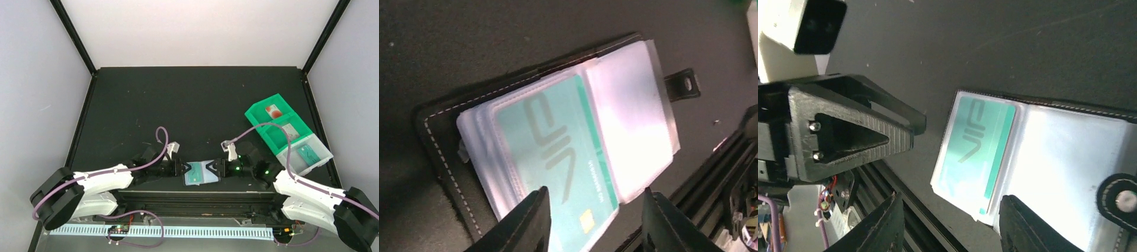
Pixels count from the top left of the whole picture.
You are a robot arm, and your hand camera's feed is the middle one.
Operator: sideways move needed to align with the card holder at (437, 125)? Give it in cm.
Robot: left 6.3
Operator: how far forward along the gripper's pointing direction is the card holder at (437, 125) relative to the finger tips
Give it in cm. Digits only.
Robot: 2.1
